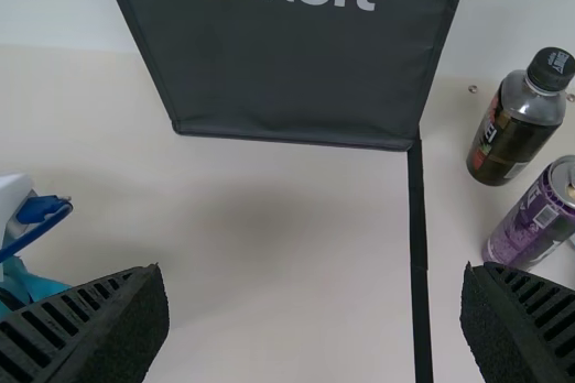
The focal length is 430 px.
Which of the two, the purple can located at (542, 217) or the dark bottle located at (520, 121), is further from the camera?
That's the dark bottle.

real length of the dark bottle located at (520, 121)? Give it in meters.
Around 0.167 meters, longest side.

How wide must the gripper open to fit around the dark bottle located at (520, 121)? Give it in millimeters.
I'd put it at 71 millimeters.

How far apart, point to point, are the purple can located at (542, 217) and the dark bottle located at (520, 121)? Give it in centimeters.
Approximately 11.6 centimeters.

